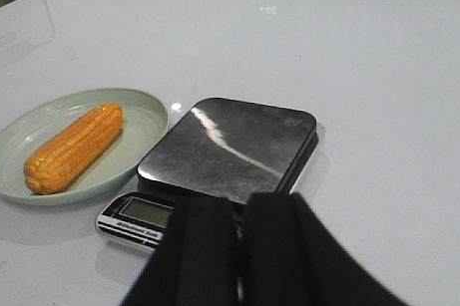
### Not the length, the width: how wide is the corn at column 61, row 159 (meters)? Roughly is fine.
0.04 m.

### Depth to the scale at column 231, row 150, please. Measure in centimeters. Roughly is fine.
45 cm.

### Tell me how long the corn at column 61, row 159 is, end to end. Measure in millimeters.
130 mm.

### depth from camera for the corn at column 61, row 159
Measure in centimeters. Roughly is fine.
47 cm.

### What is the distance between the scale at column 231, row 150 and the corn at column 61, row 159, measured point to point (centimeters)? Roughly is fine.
16 cm.

